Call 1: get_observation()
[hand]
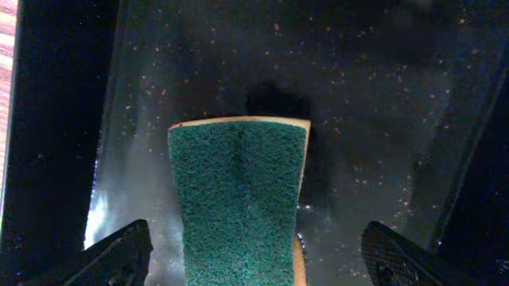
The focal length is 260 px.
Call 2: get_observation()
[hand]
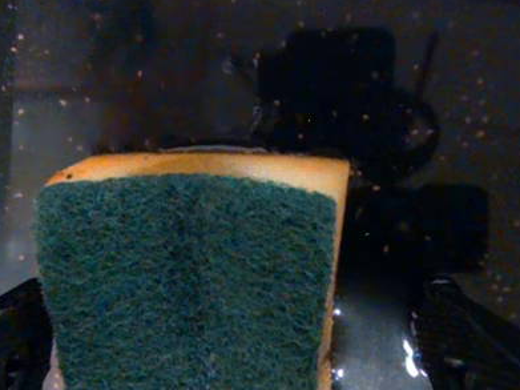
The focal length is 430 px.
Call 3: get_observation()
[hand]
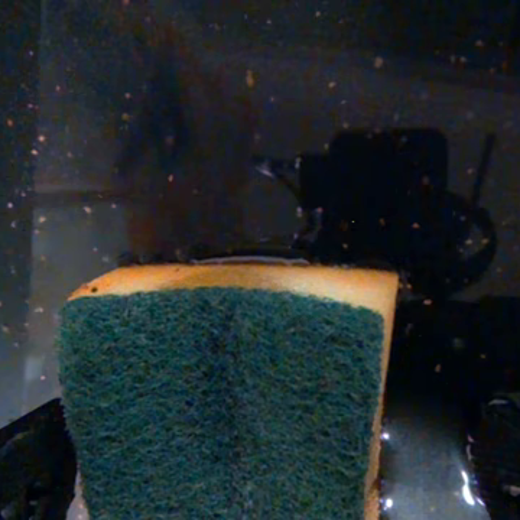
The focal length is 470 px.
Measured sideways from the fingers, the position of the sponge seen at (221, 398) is 0.3 inches left.
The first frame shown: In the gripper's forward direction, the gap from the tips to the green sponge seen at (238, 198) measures 0.6 inches.
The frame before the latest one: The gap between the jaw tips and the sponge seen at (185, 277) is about 0.8 inches.
